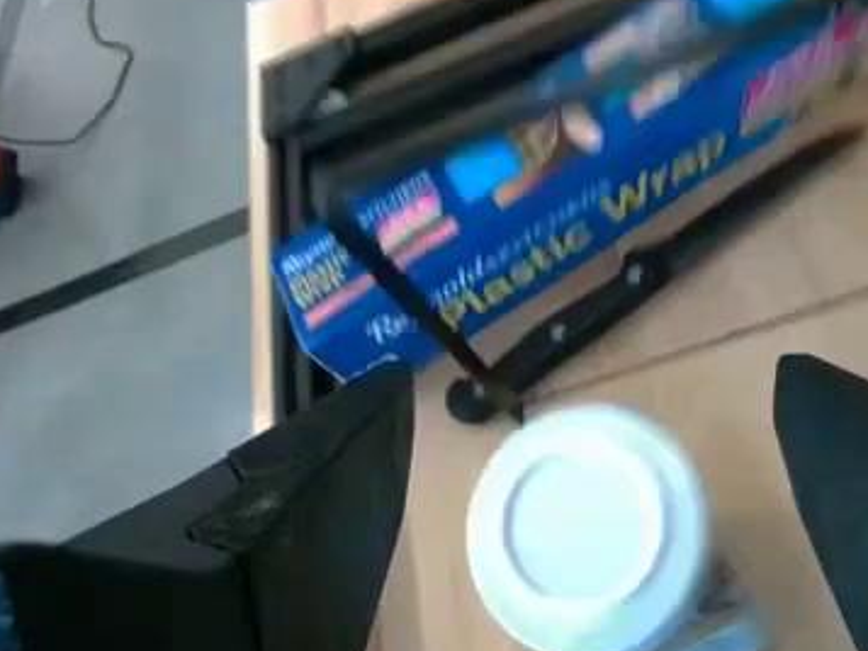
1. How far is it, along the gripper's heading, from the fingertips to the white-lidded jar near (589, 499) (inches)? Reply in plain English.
Only counting the approach direction, the white-lidded jar near (589, 499) is forward of the fingertip plane by 0.9in.
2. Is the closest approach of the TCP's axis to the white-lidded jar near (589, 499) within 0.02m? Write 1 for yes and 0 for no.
0
